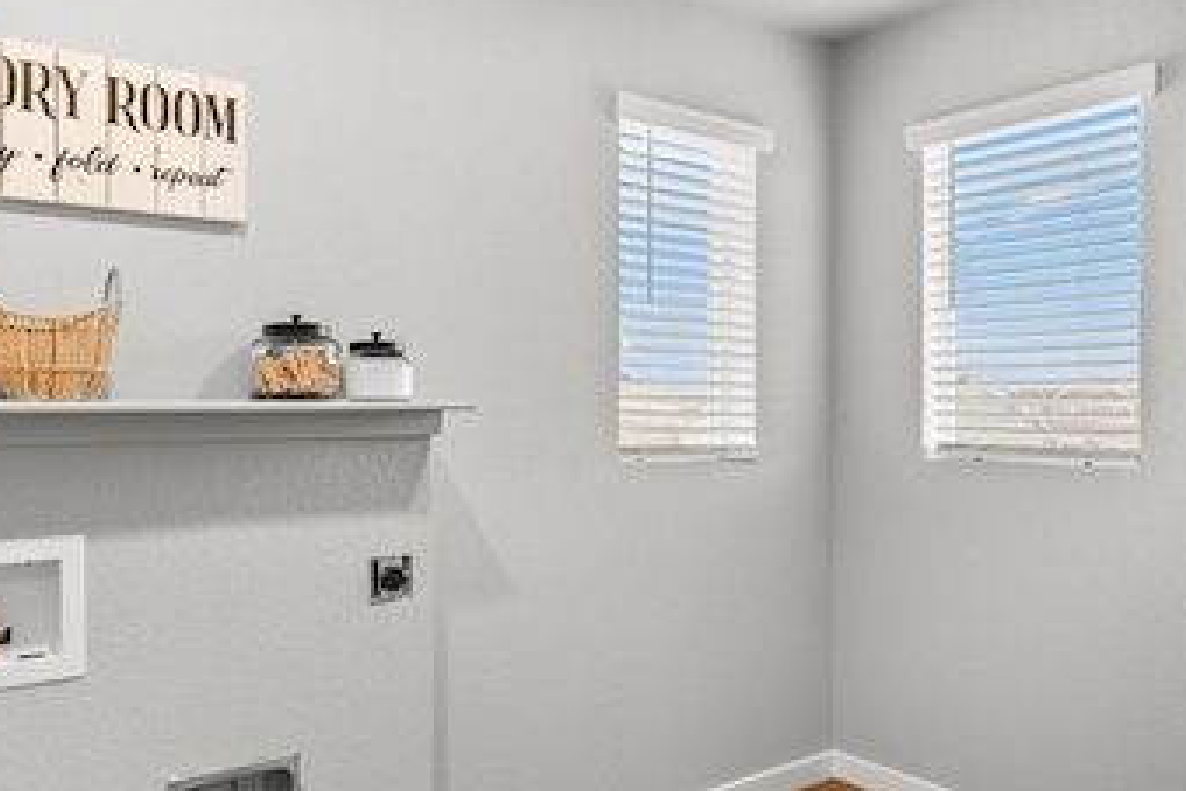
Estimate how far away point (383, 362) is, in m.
2.219
